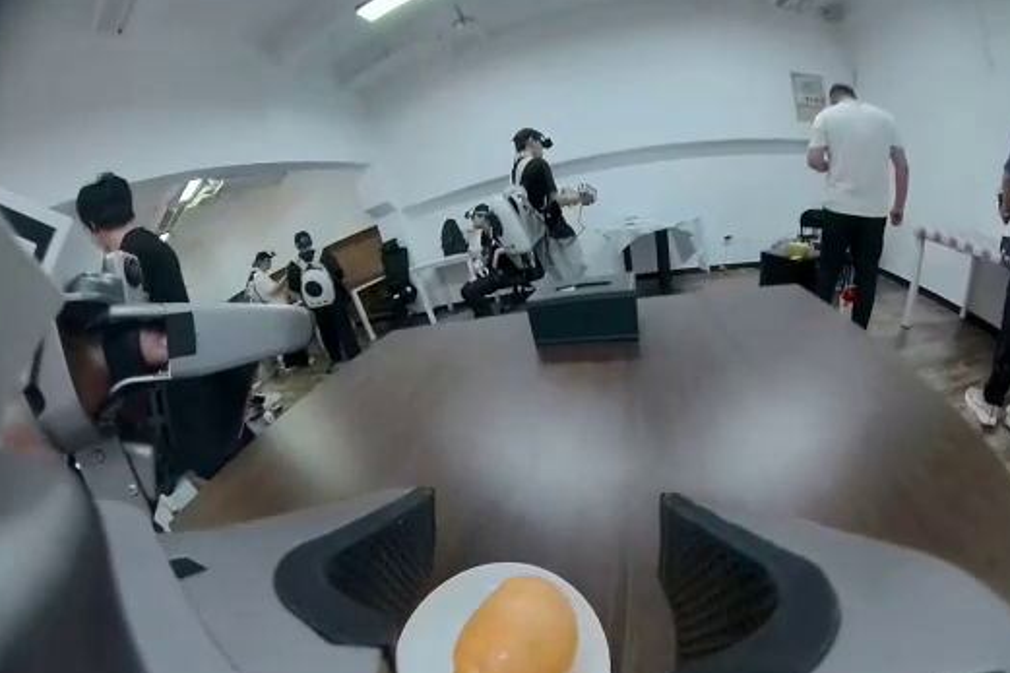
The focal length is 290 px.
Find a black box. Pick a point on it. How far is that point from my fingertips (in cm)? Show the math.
Where the fingertips would meet: pixel (523, 498), depth ~ 10.7 cm
Black box: pixel (590, 311), depth ~ 50.9 cm
Forward = object depth - fingertip depth = 50.9 - 10.7 = 40.2 cm
Right of the fingertips ~ 9.2 cm
Down from the fingertips ~ -13.8 cm
Distance = sqrt(forward**2 + right**2 + down**2) = sqrt(40.2**2 + 9.2**2 + (-13.8)**2) = 43.5 cm
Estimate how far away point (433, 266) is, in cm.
312.4
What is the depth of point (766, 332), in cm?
43.6
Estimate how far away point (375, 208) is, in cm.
307.4
